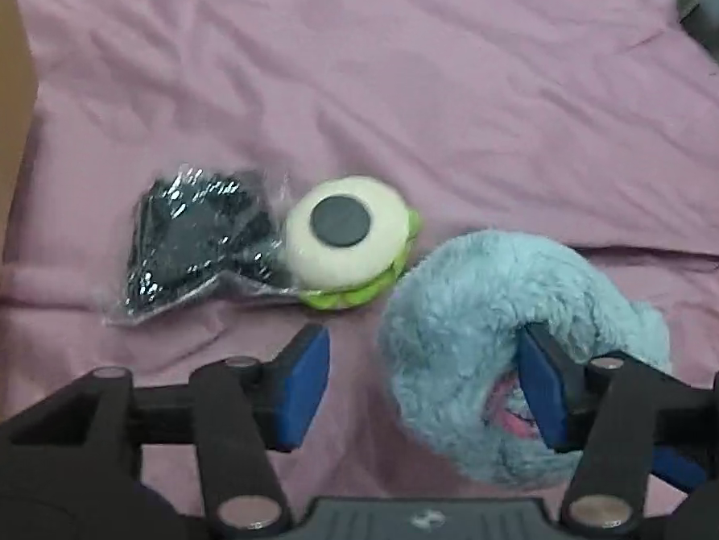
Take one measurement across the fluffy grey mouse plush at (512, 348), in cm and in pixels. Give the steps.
Actual size ≈ 6.8 cm
Edge pixels: (424, 442), (591, 265)
Apparent size = √((591 − 424)² + (442 − 265)²) = 243 px
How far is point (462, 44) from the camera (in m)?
0.357
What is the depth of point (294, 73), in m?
0.296
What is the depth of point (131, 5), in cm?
28.2
